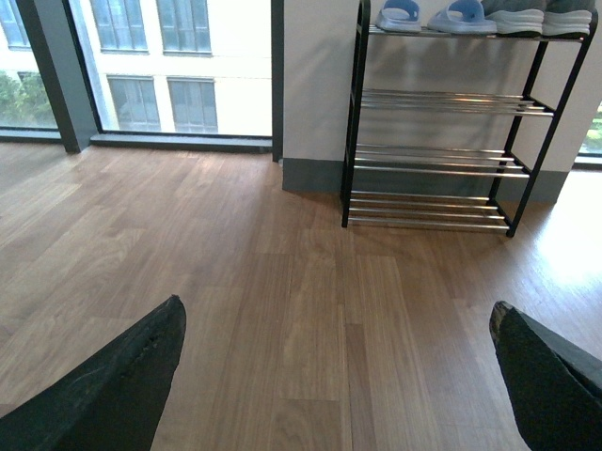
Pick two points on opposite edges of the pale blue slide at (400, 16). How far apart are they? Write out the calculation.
Actual size ≈ 9.2 cm
Edges: (378, 16), (419, 16)
Size in pixels = 419 - 378 = 41 px
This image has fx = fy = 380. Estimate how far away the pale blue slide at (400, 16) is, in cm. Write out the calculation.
Depth = focal length × actual size / size in pixels = 380 × 9.2 / 41 = 85.3 cm
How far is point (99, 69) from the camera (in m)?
1.555
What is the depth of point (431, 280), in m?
0.882
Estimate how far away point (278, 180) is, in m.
1.342
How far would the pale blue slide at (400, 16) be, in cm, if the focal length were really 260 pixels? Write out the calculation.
Depth = focal length × actual size / size in pixels = 260 × 9.2 / 41 = 58.3 cm
